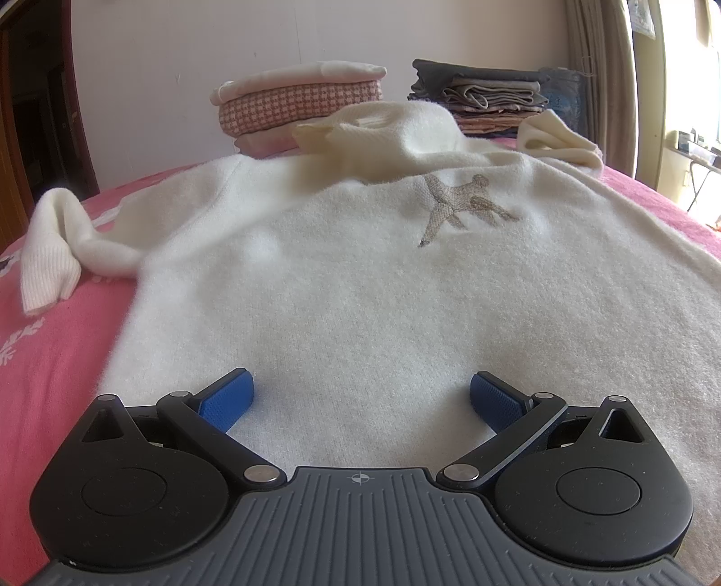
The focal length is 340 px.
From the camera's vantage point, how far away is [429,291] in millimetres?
186

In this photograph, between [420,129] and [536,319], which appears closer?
[536,319]

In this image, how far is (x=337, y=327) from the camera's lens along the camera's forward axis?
0.17 metres

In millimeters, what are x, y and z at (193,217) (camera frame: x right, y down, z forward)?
(-141, -67, 255)

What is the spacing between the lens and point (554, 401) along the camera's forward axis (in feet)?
0.30

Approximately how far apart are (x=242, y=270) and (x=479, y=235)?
0.17 m

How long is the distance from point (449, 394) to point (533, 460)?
0.07 metres

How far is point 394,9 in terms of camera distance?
108.2 centimetres

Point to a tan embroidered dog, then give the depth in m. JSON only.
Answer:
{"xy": [464, 208], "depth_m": 0.262}

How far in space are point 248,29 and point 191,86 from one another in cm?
37.1

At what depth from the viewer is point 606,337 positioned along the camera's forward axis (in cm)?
13.9

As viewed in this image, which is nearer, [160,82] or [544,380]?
[544,380]

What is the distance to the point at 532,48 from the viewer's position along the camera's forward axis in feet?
3.82

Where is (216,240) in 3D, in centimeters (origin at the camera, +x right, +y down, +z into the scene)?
(-11.2, -4.4, 24.3)

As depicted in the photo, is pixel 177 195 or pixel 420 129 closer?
pixel 177 195

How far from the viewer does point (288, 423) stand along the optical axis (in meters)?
0.12

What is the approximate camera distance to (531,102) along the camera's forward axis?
1.766ft

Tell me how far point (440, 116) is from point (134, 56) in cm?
166.1

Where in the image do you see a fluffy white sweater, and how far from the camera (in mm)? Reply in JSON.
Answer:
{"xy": [360, 288], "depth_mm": 193}
